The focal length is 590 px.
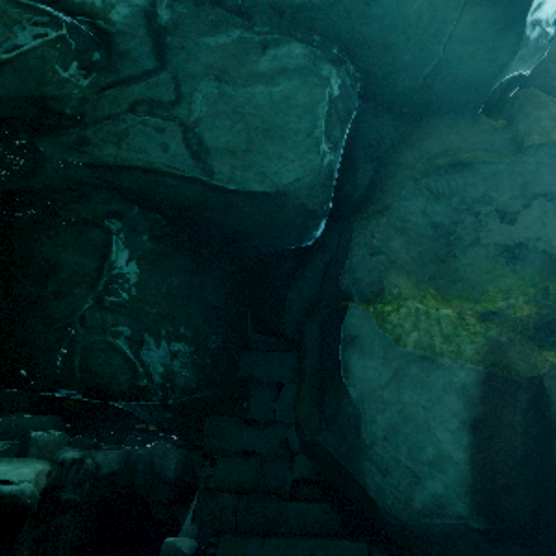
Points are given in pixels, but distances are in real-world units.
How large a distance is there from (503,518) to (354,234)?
9.86 feet

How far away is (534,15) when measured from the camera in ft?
19.3

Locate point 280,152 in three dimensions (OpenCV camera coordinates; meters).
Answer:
(0.03, -1.34, 6.12)

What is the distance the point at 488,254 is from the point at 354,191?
179 centimetres

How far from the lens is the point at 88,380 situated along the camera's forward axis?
6.52m

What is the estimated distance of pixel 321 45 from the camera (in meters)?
6.25

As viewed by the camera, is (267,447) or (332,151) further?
(267,447)

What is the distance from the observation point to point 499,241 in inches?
255

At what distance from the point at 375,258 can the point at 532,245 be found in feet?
5.75

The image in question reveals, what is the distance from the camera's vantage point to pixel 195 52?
5.86m

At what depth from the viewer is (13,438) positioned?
1094 inches

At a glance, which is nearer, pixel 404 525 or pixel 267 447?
pixel 404 525

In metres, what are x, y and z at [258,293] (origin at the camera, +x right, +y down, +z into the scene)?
(-0.25, 0.17, 8.18)

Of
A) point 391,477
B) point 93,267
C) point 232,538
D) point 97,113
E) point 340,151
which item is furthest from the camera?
point 232,538

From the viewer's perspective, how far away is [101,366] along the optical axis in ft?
21.3

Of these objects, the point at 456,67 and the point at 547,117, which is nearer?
the point at 456,67

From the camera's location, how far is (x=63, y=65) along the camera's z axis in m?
5.34

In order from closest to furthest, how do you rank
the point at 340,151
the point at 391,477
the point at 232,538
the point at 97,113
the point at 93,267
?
the point at 391,477 < the point at 97,113 < the point at 93,267 < the point at 340,151 < the point at 232,538

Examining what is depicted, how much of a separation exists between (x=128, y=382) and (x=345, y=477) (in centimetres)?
250

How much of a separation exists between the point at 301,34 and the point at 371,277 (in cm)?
272

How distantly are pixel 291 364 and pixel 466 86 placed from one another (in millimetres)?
4175

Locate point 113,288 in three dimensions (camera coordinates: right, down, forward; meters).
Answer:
(-1.72, 0.07, 6.41)

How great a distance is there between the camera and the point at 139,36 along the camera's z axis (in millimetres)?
5721
